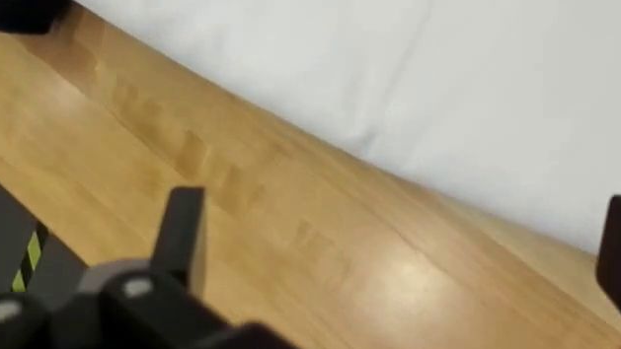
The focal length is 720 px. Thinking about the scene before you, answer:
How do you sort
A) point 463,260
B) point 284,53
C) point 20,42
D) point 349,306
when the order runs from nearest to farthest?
point 284,53, point 463,260, point 349,306, point 20,42

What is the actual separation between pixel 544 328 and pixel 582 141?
9.2 centimetres

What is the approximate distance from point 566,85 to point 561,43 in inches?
0.66

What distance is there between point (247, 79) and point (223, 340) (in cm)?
24.3

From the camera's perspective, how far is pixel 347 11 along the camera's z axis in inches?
12.44

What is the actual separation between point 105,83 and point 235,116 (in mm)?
90

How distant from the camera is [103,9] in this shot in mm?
341

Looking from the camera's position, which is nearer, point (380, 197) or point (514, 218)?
point (514, 218)

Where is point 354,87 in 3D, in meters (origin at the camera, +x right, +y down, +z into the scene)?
(0.019, -0.038, 0.316)

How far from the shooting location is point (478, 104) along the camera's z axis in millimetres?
306

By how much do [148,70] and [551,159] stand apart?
22.0 centimetres

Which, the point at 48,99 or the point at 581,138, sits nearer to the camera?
the point at 581,138

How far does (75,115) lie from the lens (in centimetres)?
43.2

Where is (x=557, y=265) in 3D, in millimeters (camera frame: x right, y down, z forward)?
(108, 40, 327)

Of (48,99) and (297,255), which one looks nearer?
(297,255)

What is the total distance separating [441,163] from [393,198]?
49 millimetres

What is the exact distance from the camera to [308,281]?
1.266 ft

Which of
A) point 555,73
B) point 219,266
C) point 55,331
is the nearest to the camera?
point 55,331

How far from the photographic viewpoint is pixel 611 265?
0.161m

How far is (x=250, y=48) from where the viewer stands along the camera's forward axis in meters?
0.323

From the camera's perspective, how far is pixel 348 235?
37.0 cm

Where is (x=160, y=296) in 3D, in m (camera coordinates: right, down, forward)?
(-0.023, 0.019, 0.111)

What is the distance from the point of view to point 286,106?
0.327 m
